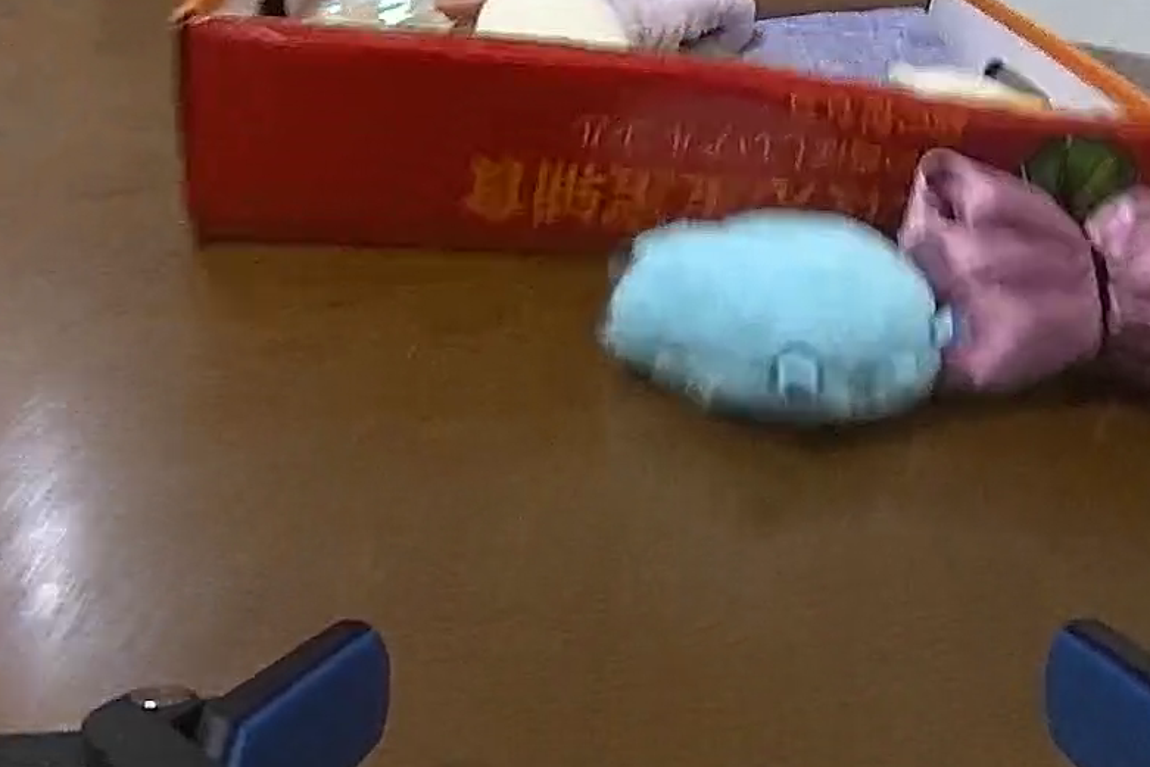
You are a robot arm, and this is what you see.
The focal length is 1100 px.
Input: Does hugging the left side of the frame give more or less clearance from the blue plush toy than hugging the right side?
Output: more
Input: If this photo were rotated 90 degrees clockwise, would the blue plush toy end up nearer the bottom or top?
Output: bottom
